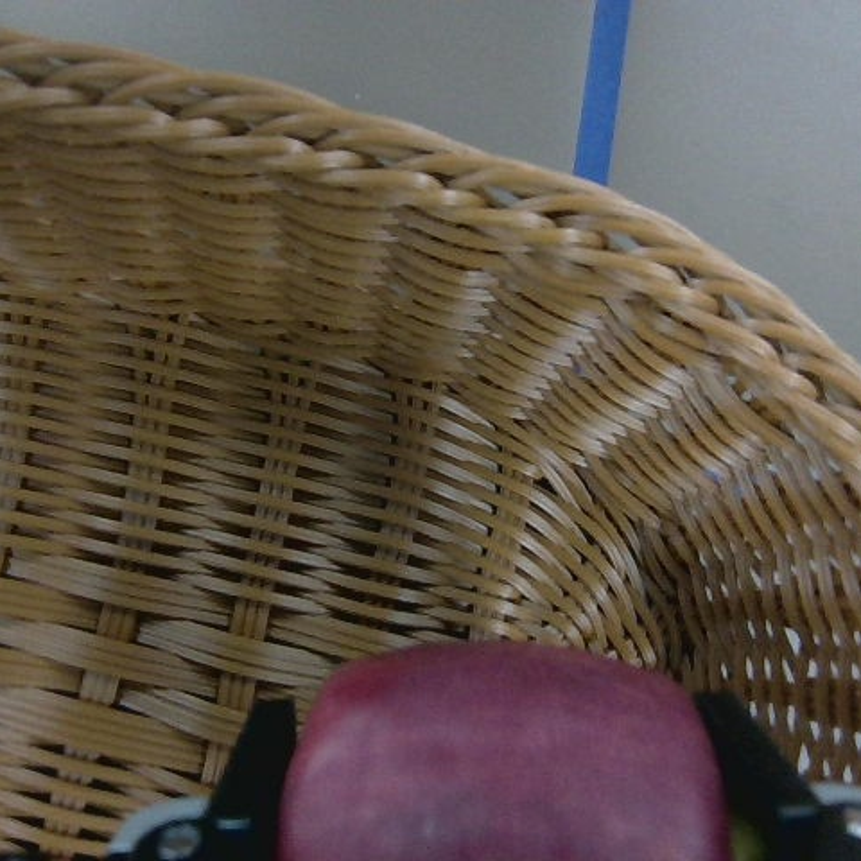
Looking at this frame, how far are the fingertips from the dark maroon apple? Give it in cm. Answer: About 3.4 centimeters.
